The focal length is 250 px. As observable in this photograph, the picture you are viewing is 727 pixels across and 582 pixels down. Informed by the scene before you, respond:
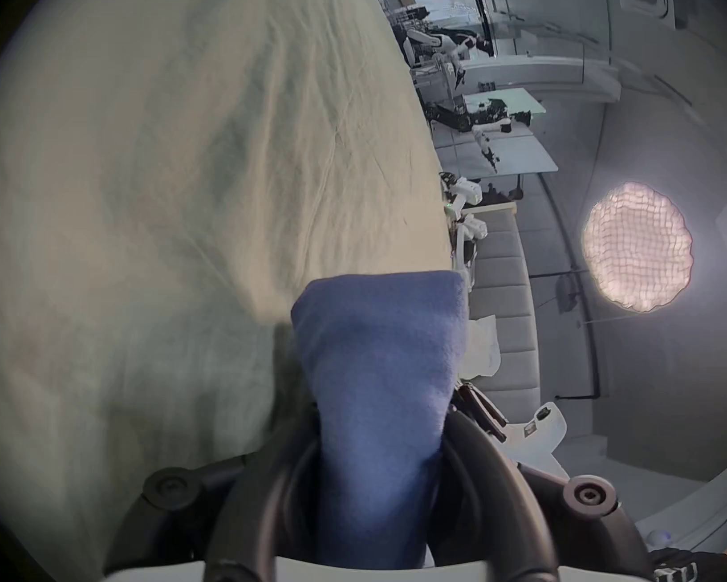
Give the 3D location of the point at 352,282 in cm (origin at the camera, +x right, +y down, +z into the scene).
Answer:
(-0.4, -0.3, 8.6)

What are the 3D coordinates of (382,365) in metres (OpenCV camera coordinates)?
(0.005, 0.022, 0.072)

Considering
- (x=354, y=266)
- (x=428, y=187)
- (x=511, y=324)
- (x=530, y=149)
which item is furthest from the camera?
(x=530, y=149)

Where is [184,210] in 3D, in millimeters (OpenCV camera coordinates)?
(-59, -26, 67)

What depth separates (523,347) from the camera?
0.927 metres

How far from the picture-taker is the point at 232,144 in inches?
3.27

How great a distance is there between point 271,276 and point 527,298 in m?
1.201

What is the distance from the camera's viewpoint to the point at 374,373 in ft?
0.234

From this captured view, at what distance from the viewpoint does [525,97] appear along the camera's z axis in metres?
2.677

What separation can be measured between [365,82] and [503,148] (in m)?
3.404

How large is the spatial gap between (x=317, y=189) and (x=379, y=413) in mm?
125

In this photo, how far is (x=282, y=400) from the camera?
10.2cm

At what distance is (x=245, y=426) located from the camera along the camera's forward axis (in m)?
0.082

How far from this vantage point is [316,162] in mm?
140

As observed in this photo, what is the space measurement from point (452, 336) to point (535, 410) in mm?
1097

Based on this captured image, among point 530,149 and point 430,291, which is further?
point 530,149

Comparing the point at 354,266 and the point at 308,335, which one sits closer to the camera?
the point at 308,335

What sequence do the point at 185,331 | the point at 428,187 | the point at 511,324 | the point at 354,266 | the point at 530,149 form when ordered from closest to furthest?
the point at 185,331 < the point at 354,266 < the point at 428,187 < the point at 511,324 < the point at 530,149

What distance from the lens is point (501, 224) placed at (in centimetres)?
120.1

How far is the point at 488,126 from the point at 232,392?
2.912 metres

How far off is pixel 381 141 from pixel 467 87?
5.980 m

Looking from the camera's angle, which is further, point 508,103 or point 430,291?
point 508,103

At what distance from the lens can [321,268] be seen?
140mm
